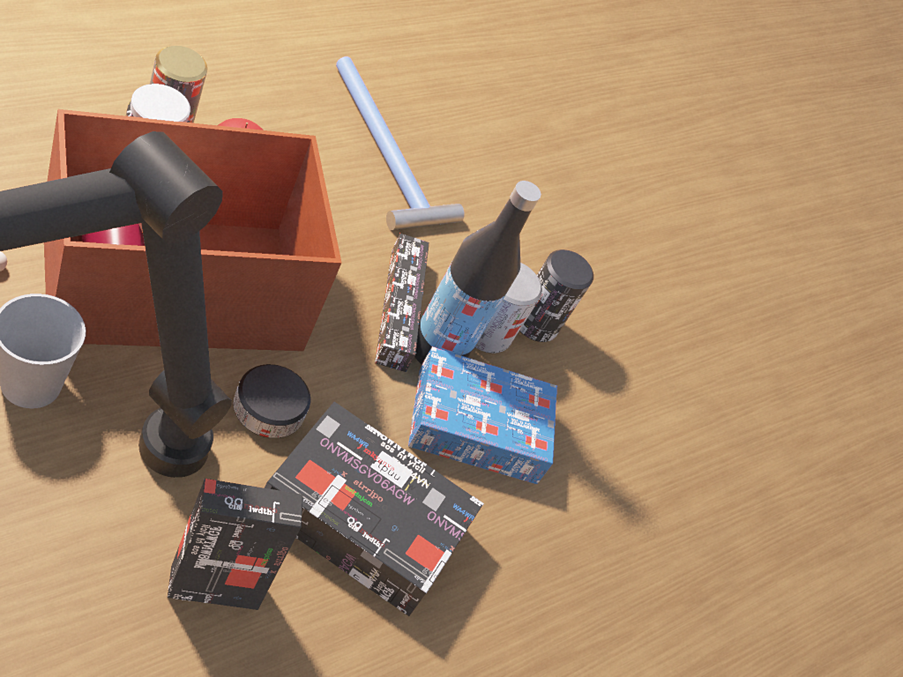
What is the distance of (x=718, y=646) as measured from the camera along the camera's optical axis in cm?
147.8

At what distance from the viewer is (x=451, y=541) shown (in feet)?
4.48

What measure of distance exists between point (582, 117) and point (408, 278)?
554 mm

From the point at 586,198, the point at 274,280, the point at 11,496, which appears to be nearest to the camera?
the point at 11,496

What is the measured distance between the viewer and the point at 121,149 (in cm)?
146.0

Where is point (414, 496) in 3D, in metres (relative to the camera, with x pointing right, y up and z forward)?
(-0.041, -0.175, 1.384)

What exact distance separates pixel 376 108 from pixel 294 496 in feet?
2.59

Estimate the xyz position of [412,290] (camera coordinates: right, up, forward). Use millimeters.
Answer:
(-50, 62, 1601)

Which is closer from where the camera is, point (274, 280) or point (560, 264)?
point (274, 280)

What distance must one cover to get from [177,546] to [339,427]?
8.68 inches

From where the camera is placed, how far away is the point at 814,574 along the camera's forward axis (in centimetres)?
159.7

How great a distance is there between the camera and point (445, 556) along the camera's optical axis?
1351 millimetres

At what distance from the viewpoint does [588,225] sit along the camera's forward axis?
1.86 m

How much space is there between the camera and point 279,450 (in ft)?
4.70

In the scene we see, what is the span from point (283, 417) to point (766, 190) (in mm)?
1017

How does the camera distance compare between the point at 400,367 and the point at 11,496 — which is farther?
the point at 400,367

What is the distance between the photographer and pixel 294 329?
1489 millimetres
